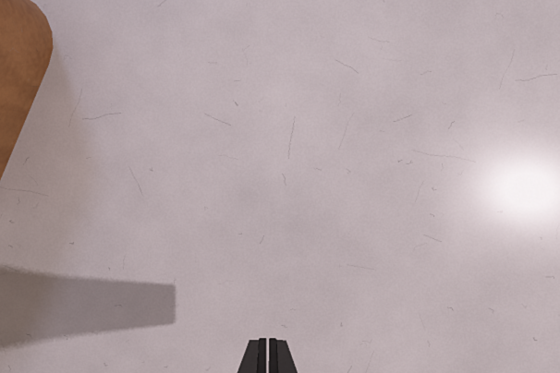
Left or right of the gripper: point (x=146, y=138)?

From what I can see, left.

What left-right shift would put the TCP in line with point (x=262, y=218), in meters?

Roughly 0.002 m to the left.

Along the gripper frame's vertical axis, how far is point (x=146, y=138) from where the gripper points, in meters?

Shift 0.073 m up to line up.

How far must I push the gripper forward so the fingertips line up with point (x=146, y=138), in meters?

Something like 0.059 m.

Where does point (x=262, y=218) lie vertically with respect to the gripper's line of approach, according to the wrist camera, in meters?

0.037 m up relative to the gripper axis.

